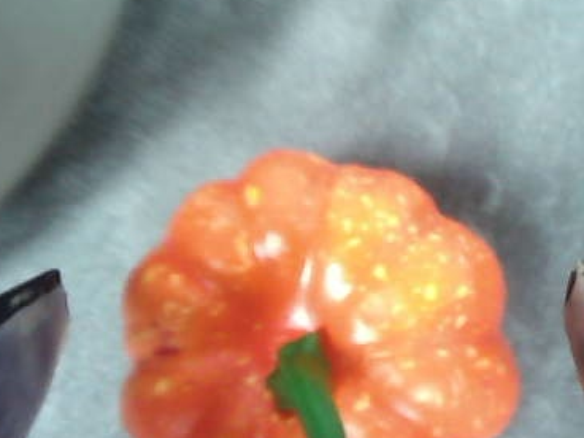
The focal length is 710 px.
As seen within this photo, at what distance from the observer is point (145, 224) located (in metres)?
0.20

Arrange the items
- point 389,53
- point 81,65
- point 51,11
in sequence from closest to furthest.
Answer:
point 51,11 < point 81,65 < point 389,53

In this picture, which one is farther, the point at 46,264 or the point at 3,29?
the point at 46,264

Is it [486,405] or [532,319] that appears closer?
[486,405]

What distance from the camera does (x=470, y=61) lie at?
19.7 centimetres

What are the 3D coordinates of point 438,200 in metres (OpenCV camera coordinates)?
(0.039, -0.005, 0.190)

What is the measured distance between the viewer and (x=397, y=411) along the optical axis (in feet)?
0.43

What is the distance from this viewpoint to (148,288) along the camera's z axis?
0.468ft

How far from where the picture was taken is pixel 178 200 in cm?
20.0

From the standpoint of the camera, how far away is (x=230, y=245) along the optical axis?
0.14m

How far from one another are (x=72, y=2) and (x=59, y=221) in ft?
0.22

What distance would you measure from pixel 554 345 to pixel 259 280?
0.275ft

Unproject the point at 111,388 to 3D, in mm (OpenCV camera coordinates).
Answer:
(-46, 43, 192)

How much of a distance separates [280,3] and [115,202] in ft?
0.25

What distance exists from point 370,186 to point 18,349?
0.07 m

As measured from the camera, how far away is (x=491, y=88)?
0.19 meters

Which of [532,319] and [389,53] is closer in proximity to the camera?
[532,319]

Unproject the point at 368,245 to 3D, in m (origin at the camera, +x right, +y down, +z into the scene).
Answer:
(0.015, 0.005, 0.136)

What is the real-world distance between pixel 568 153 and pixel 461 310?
0.08m

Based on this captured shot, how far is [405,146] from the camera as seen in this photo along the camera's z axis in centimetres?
19.4

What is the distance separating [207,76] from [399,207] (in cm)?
9.1

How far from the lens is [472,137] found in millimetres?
192

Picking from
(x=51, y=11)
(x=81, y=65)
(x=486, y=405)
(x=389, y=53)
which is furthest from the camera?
(x=389, y=53)
